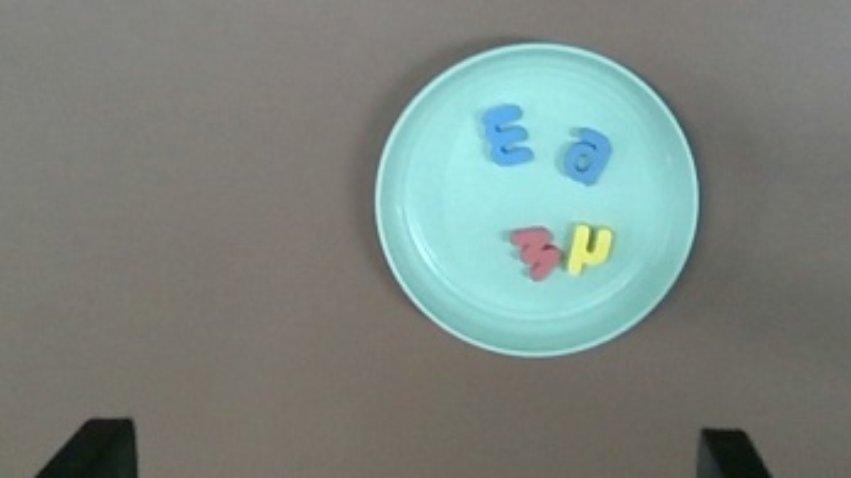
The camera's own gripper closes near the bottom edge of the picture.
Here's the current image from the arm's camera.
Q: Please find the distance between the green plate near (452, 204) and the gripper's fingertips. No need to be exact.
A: 449 millimeters.
